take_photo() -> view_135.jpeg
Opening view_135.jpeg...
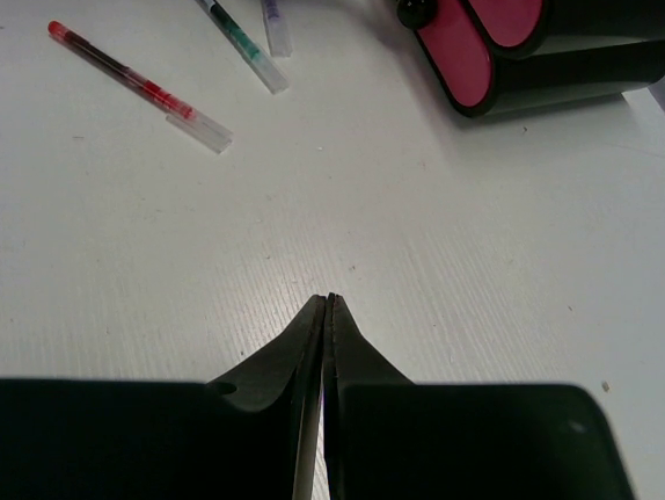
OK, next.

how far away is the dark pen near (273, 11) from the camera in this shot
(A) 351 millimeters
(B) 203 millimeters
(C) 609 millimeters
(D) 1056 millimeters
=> A
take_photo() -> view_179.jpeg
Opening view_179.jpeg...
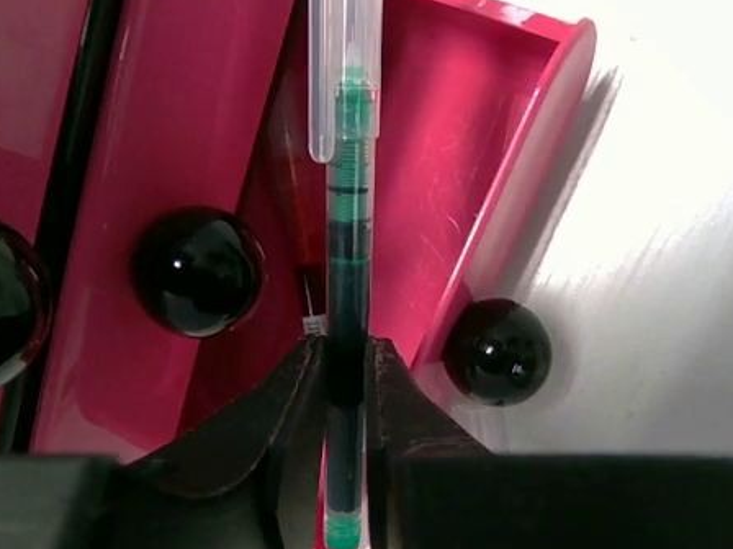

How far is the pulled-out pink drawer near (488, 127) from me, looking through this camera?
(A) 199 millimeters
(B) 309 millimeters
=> A
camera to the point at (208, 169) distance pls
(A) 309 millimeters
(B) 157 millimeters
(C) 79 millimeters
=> B
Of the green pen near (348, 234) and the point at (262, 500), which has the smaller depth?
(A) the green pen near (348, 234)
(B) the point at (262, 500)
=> B
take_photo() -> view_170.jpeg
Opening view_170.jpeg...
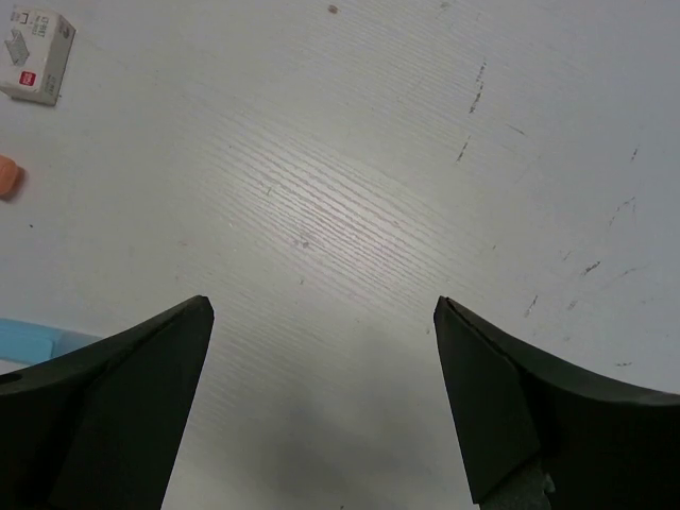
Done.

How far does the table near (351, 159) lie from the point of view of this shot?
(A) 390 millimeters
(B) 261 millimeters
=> B
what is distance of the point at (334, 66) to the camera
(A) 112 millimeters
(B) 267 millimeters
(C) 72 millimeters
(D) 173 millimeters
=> B
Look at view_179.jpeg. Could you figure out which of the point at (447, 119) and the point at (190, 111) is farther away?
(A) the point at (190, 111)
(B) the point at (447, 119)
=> B
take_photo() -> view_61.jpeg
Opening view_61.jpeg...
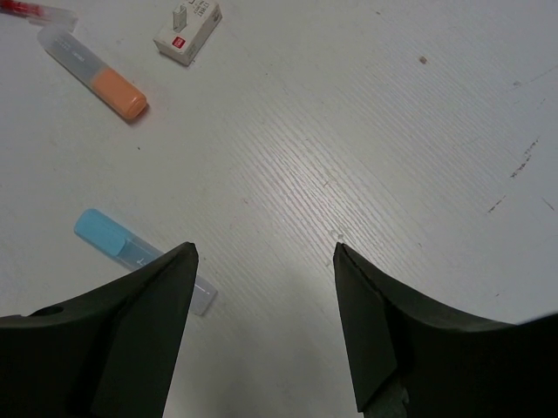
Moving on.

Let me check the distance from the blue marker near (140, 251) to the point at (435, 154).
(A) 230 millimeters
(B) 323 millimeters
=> A
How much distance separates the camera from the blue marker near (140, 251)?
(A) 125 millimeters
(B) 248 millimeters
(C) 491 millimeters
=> B
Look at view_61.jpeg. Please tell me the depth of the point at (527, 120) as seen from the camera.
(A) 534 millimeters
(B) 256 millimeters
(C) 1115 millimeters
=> B
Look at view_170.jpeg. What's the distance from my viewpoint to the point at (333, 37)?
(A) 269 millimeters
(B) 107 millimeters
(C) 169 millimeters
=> A
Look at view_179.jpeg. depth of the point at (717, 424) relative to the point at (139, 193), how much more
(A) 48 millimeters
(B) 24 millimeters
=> A
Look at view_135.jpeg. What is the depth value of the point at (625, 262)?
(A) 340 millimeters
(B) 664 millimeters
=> A
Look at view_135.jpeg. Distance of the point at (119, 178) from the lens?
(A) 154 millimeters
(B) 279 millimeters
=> B
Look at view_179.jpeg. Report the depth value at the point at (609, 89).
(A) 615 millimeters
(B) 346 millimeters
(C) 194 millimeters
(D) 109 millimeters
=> C
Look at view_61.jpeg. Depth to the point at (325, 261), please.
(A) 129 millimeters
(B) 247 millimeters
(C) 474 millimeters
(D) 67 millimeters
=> B
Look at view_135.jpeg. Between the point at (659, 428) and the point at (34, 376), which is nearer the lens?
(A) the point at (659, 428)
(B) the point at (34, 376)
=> B
